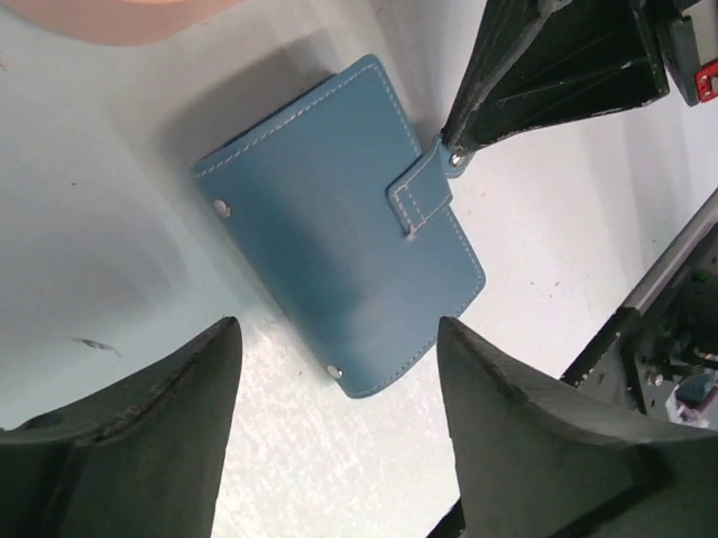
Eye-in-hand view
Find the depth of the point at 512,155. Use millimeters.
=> 258mm.
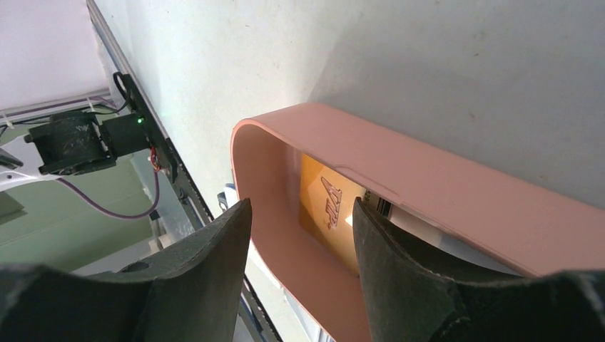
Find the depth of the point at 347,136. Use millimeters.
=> 122mm.
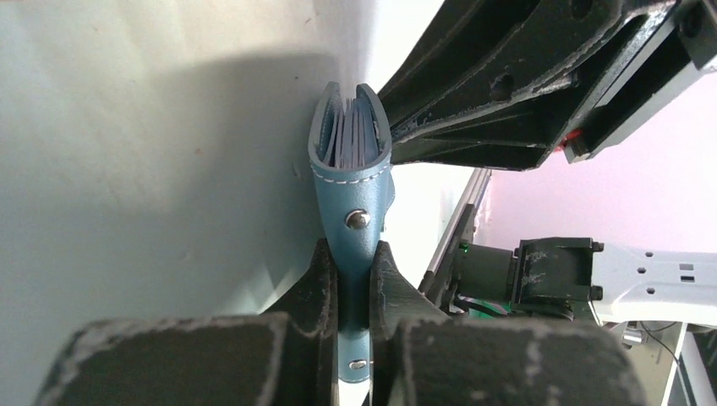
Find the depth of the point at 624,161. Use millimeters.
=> 579mm.
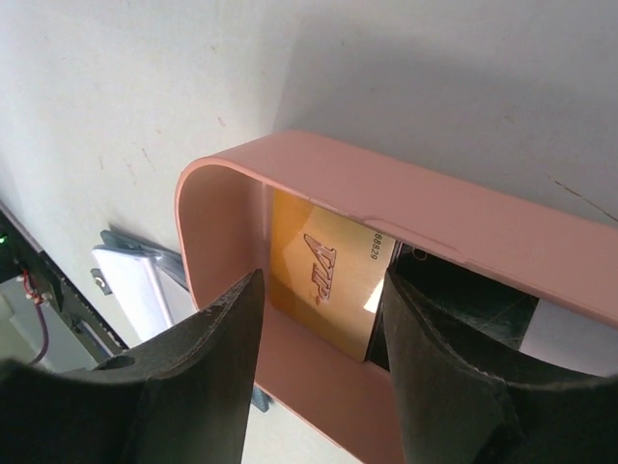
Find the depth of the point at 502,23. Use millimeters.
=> 100mm.
